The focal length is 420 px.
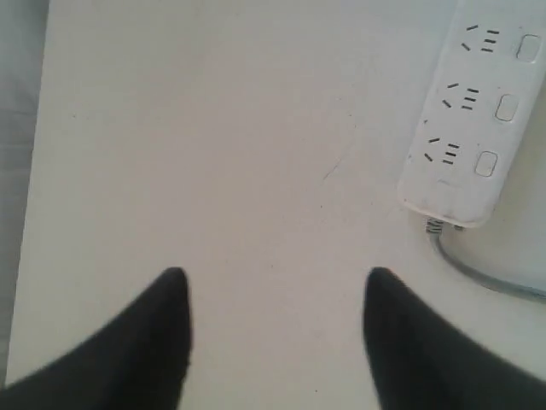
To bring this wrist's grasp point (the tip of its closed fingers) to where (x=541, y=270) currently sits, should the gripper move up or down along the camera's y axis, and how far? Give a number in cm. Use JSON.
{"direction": "down", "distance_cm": 3.1}

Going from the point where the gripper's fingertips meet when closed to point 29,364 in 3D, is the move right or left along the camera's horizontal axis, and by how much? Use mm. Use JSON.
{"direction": "left", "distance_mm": 42}

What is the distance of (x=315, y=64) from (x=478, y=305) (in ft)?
0.81

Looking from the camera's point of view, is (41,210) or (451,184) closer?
(451,184)

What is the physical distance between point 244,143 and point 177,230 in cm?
12.9

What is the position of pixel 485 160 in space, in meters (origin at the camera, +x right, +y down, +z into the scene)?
(0.155, -0.019, 0.306)

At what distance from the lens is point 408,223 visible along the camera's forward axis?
360mm

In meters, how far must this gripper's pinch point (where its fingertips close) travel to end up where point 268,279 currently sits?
0.31

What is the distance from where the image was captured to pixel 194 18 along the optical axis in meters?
0.44

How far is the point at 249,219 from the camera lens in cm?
42.9

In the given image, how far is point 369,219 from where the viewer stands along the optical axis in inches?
14.72

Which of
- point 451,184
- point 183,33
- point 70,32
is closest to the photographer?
point 451,184

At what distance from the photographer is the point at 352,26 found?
0.37 metres

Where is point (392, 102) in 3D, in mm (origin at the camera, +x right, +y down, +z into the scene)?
(103, -71, 357)

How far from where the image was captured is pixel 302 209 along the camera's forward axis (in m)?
0.40

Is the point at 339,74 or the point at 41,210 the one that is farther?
the point at 41,210

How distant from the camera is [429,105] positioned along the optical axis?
0.32m

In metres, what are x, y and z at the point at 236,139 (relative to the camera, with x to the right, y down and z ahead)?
(-0.035, -0.047, 0.428)

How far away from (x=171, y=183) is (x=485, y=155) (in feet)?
1.03

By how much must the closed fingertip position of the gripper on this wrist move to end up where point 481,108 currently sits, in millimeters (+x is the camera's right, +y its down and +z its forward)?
(150, -87, 186)

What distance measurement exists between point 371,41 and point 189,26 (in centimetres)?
19.5

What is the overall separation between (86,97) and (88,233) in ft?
0.55

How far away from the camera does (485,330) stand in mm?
85

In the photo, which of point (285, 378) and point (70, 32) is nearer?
point (285, 378)

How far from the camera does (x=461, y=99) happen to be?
1.013ft

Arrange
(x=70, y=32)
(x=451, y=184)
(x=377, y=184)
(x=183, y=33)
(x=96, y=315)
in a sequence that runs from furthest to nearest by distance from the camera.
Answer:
1. (x=70, y=32)
2. (x=183, y=33)
3. (x=377, y=184)
4. (x=451, y=184)
5. (x=96, y=315)

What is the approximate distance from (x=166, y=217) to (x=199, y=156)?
0.270 ft
